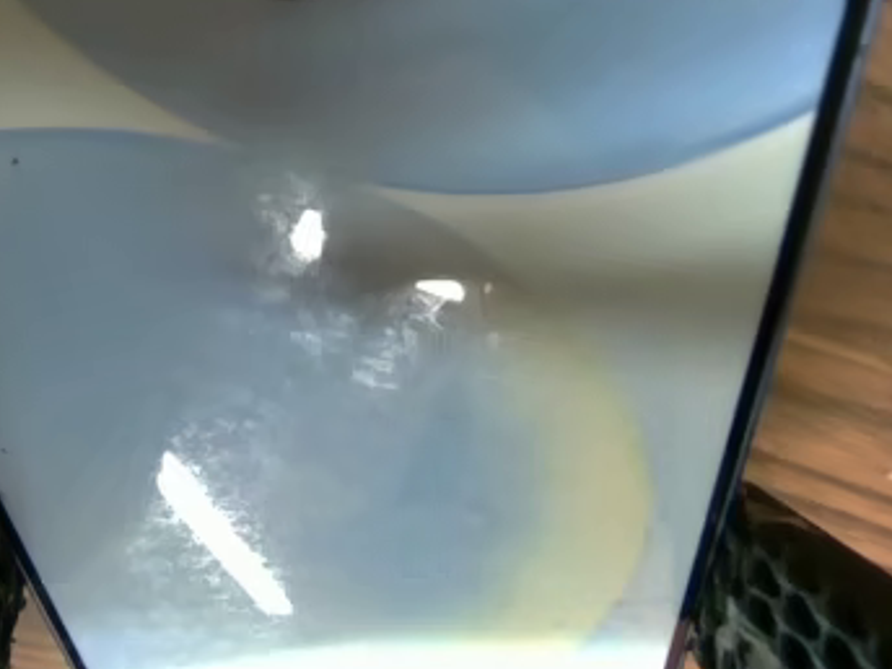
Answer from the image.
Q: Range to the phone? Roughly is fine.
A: Roughly 62 mm
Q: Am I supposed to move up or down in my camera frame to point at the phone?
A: Up
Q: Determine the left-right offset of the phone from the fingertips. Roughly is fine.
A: Left: 3 mm
